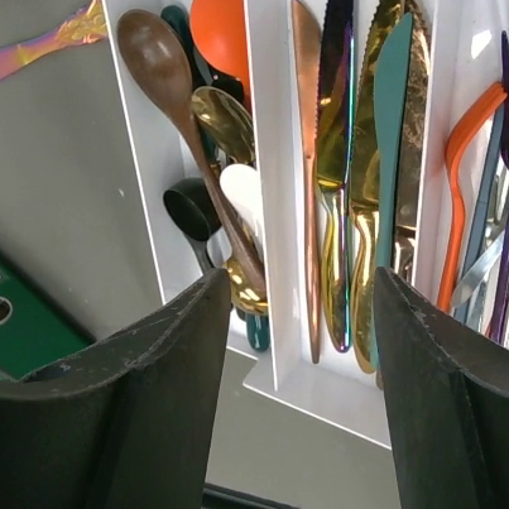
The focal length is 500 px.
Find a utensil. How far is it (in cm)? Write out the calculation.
Location: (152, 51)
Opposite edges: (131, 10), (263, 275)
Apparent size = √((263 - 131)² + (275 - 10)²) = 296 px
True size ≈ 15.1 cm
Distance from the camera = focal length × true size / apparent size = 500 × 15.1 / 296 = 25.5 cm
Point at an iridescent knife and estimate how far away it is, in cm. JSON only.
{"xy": [83, 28], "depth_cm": 29.5}
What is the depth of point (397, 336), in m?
0.111
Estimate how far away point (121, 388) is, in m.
0.065
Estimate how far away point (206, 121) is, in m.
0.247
